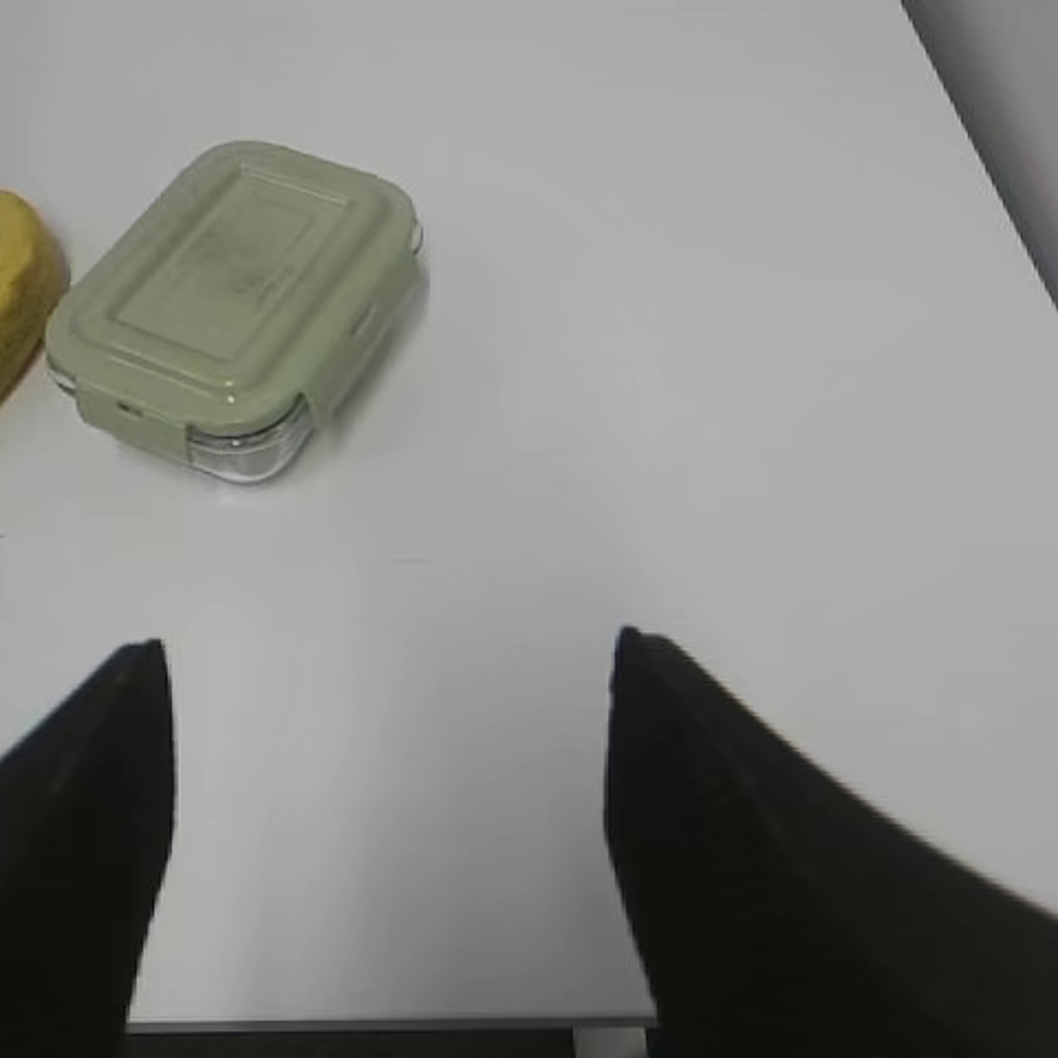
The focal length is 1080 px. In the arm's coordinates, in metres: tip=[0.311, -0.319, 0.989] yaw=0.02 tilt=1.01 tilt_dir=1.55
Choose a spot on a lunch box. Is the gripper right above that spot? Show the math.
Lunch box: at (236, 303)
Going straight down, the gripper lands at: (323, 1021)
Gap right in the picture ≈ -0.037 m
Gap up in the picture ≈ 0.232 m
Picture right, in the arm's axes = (cos(yaw), sin(yaw)) = (cos(0.02), sin(0.02)) = (1.000, 0.020)
Picture up, in the arm's axes = (-sin(yaw), cos(yaw)) = (-0.020, 1.000)
Move = gap right · picture right + gap up · picture up = -0.037 · (1.000, 0.020) + 0.232 · (-0.020, 1.000) = (-0.042, 0.231) m
Goal = tip + move = (0.311, -0.319) + (-0.042, 0.231) = (0.269, -0.088) m
Distance to move = √((-0.042)² + 0.231²) = 0.235 m
Lined up (within 0.02 m)? 0.235 ≥ 0.02, so no
